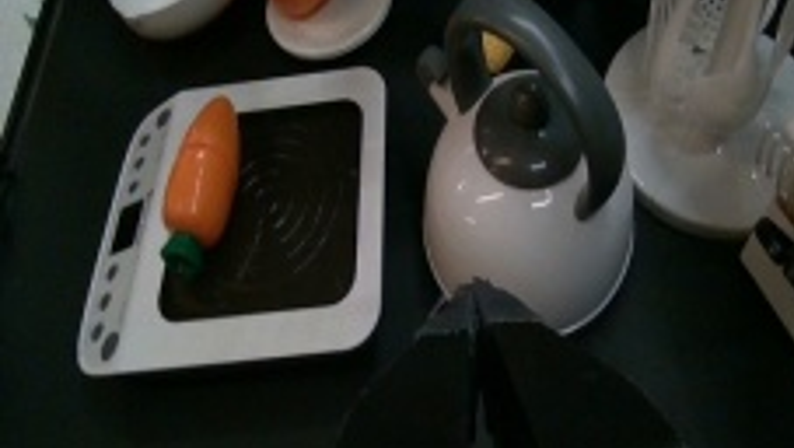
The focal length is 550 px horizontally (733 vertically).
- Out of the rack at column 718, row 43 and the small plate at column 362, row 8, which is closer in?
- The rack.
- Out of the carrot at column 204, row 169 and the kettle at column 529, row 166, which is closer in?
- The kettle.
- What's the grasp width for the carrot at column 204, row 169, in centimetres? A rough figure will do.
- 3 cm.
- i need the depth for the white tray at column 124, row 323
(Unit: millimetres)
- 297 mm.
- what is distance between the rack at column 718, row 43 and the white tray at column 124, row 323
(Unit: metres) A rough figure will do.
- 0.33 m.
